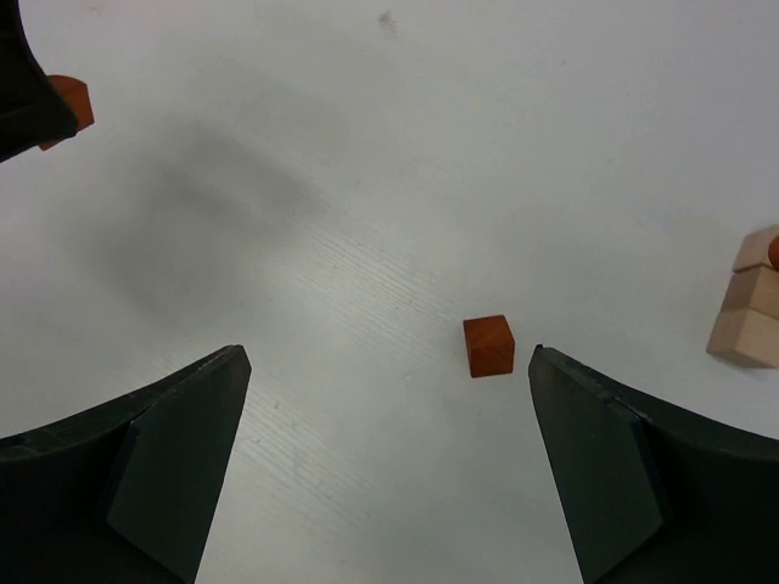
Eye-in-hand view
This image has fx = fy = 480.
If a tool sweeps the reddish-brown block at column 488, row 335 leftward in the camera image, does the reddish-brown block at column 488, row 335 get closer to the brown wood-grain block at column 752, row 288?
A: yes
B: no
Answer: B
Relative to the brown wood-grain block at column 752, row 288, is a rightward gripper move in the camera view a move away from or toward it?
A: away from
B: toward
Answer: B
